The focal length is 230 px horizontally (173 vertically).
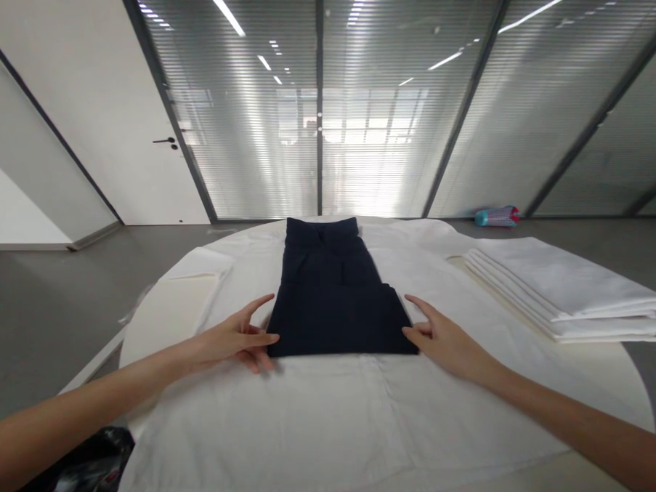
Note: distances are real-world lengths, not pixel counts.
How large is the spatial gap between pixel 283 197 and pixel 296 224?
170.41 inches

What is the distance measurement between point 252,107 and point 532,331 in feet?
13.468

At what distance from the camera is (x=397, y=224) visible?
71.2cm

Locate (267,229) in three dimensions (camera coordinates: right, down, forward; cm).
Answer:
(-18.7, -6.9, 70.4)

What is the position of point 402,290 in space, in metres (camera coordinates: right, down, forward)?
(0.137, 0.108, 0.436)

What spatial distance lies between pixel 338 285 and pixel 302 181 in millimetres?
3751

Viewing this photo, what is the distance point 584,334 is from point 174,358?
21.13 inches

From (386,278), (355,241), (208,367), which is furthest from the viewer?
(355,241)

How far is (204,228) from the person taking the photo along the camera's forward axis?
2262mm

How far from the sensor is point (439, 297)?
42.4cm

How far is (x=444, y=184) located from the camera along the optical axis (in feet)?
7.951

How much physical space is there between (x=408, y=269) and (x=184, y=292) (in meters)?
0.456

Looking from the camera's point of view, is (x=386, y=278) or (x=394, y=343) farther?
(x=386, y=278)

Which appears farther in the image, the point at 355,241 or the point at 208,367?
the point at 355,241

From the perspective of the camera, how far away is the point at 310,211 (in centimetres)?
343.5

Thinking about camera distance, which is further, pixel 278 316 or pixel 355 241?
pixel 355 241

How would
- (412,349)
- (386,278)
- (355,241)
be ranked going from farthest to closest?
(355,241) > (386,278) > (412,349)

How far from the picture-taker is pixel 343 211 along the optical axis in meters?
3.949

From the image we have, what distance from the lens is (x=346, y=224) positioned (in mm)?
668

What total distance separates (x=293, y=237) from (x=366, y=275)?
245 mm

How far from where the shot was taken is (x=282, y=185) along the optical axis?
15.932 ft

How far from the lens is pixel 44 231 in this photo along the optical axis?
189.1cm

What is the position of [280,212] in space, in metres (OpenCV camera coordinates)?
(-0.899, -0.829, 4.260)
